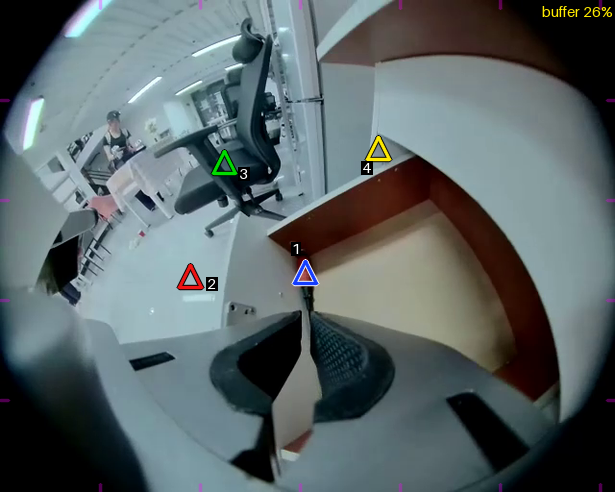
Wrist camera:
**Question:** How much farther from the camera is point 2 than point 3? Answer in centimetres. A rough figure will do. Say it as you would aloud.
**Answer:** Thirteen centimetres

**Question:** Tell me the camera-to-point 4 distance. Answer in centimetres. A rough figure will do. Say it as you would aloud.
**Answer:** Fifteen centimetres

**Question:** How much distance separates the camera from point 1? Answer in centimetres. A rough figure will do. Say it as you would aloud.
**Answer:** Twenty-six centimetres

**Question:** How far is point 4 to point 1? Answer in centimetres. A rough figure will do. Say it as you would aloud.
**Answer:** Twenty-two centimetres

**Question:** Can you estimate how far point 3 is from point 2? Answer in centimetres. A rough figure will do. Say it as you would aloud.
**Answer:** Seventy-six centimetres

